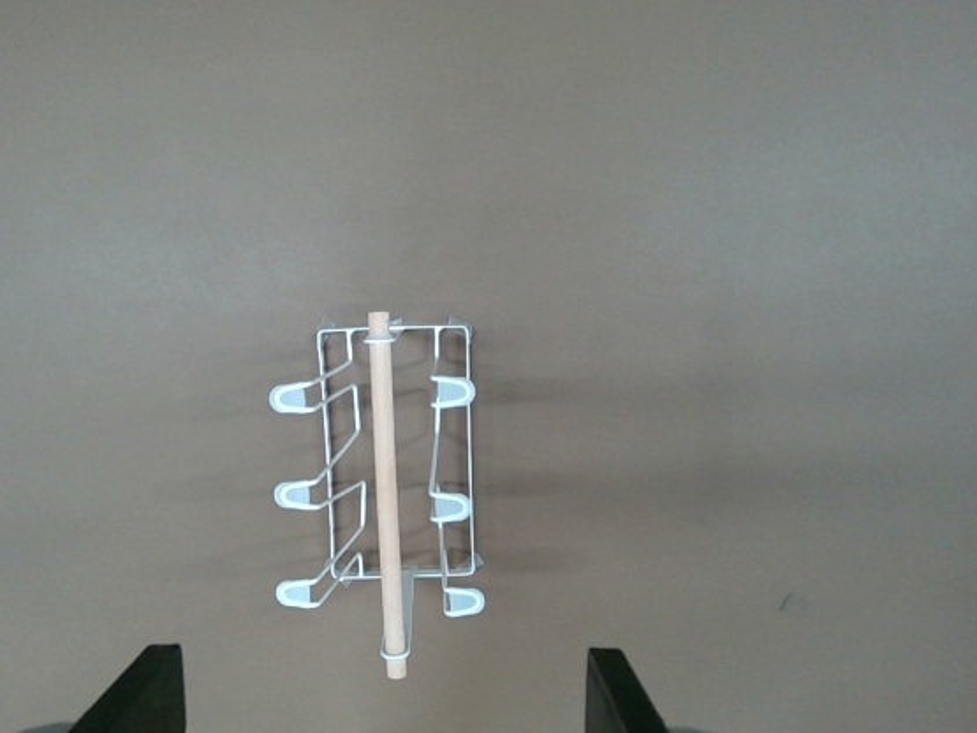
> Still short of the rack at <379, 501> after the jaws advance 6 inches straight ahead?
yes
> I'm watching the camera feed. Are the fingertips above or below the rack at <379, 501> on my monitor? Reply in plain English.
In the picture, the fingertips are below the rack at <379, 501>.
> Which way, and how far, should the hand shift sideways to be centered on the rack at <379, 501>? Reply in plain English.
The side-to-side move that centers the gripper on the rack at <379, 501> is 0.9 inches to the left.
